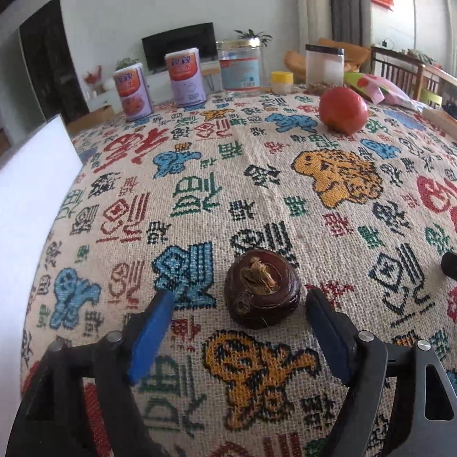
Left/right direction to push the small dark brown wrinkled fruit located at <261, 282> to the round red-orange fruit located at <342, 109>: right.
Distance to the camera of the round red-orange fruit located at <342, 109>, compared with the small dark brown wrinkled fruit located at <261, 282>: farther.
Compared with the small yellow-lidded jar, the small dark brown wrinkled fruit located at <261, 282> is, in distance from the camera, closer.
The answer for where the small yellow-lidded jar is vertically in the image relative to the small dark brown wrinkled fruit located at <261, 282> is up.
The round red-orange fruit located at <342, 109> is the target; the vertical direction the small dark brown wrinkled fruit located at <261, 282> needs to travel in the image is up.
